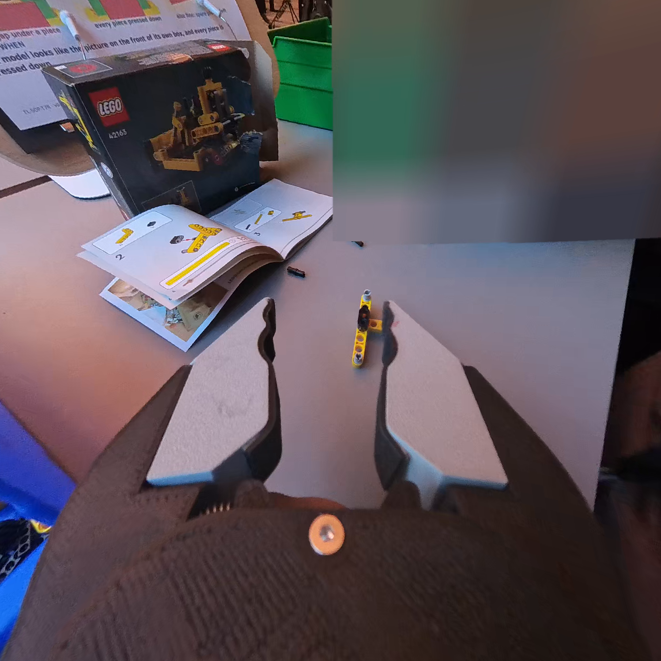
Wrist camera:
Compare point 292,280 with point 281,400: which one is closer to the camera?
Going with point 281,400.
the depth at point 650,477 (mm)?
Roughly 163 mm.
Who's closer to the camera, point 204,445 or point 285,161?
Point 204,445, by the look of it.
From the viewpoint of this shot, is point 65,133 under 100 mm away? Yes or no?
No
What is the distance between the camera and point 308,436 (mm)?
Somewhere near 175 mm.
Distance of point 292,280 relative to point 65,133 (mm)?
Roughly 224 mm in a straight line.
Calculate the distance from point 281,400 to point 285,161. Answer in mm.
Best guess: 345 mm.
